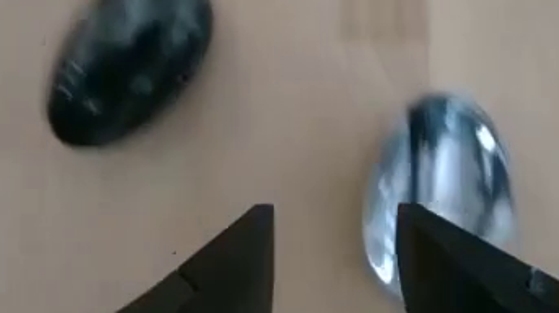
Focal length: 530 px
Question: Pulling the dark spoon bowl seen at (140,35) to centre it in the picture: is the leading edge its right or left side?
Options: left | right
Answer: right

Question: If the picture stays fixed, which way must the frame move to put the dark spoon bowl seen at (140,35) in the centre, left or right?
Options: left | right
Answer: left

